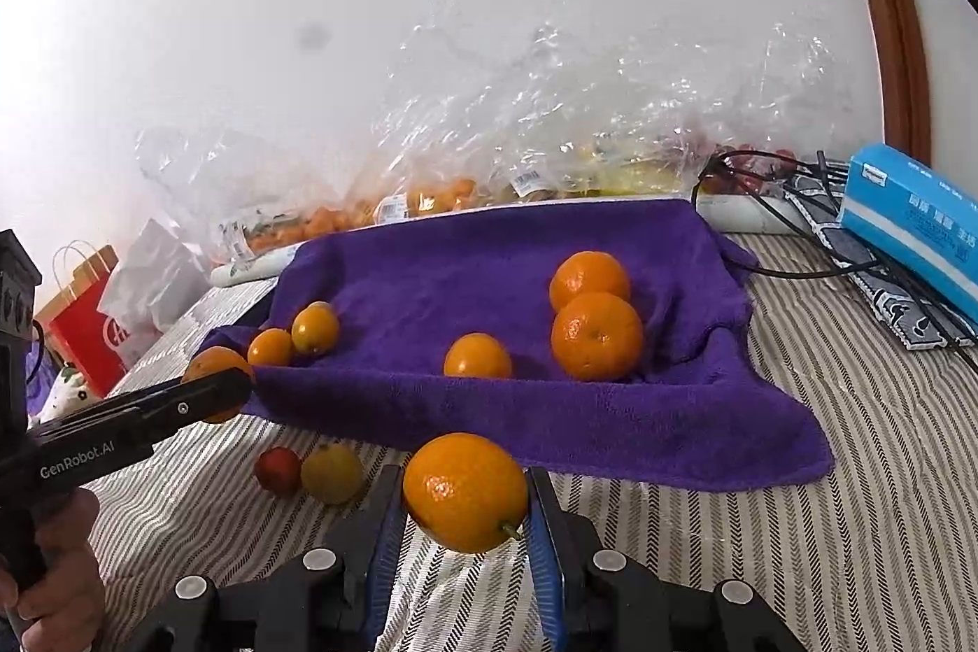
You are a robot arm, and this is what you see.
If this photo were printed mirror-reversed across a two-page spread, which page would the red bag at (100, 364) be on, left or right? Right.
Which image direction, left or right, takes a centred tool away from the purple towel at (695, 422)? Left.
